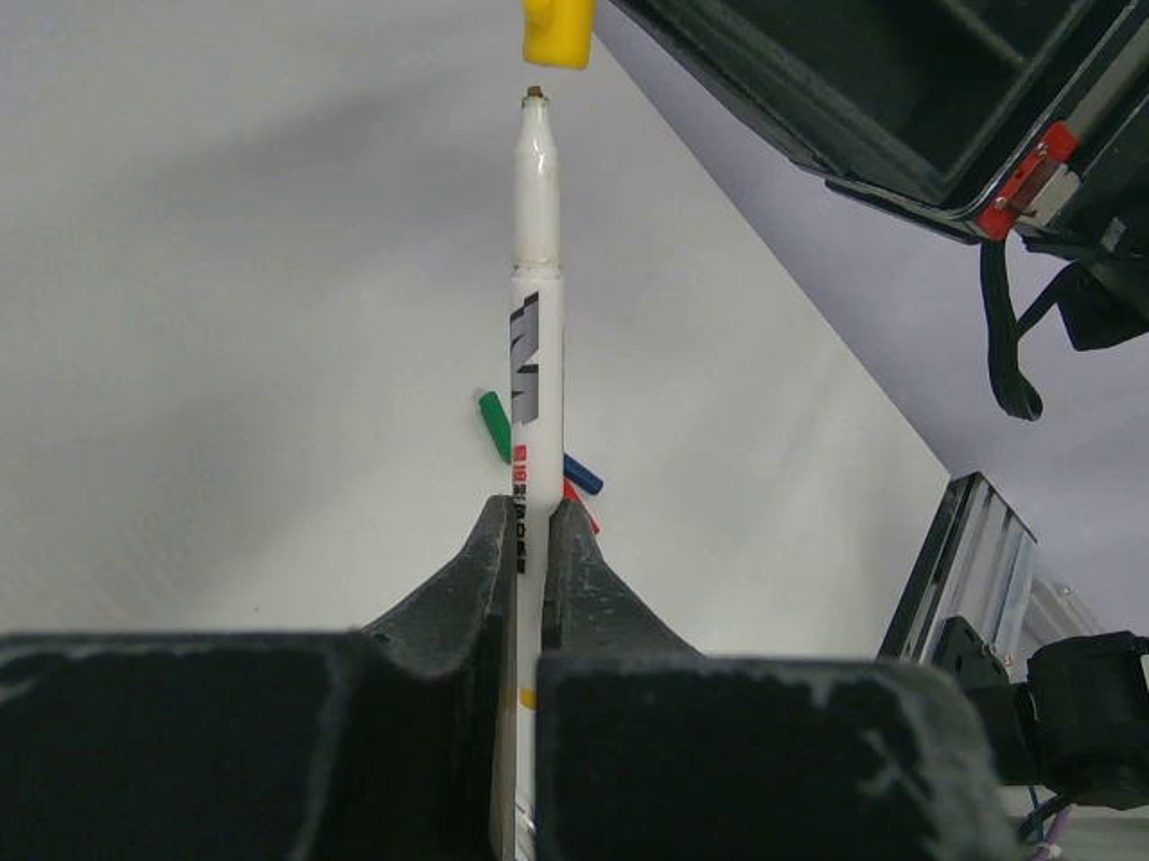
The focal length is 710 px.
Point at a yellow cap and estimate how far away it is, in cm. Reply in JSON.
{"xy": [557, 40], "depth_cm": 10.9}
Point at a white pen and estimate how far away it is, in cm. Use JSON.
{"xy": [535, 278], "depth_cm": 12.1}
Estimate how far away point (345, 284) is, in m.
0.39
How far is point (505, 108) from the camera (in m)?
0.53
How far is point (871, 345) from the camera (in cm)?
69.1
